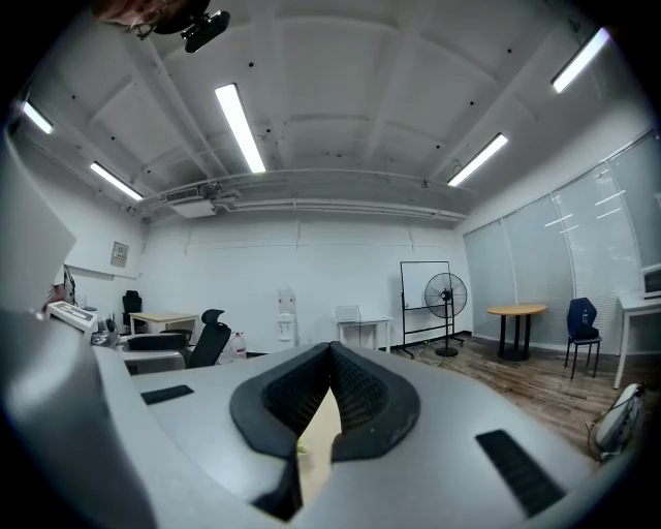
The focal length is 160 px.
[request] Less than 1.1 metres from the camera: is that where point [446, 348] is? Write 1 for yes and 0 for no.
[reply] 0
[request] From the camera, how far is point [303, 208]? Tell me briefly.
[reply] It's about 2.61 metres away.
[request] I need to know which of point [403, 196] and point [247, 332] is farther from the camera. Tell me briefly.
[reply] Point [403, 196] lies farther out.
[request] From the viewpoint of this shot, is point [407, 352] under 5 metres away? Write 1 for yes and 0 for no.
[reply] 1
[request] How far off is point [447, 352] from whoever took this picture? Tell me briefly.
[reply] Maybe 2.08 metres.
[request] distance camera point [268, 316]
Tell me briefly.
[reply] Approximately 2.57 metres.
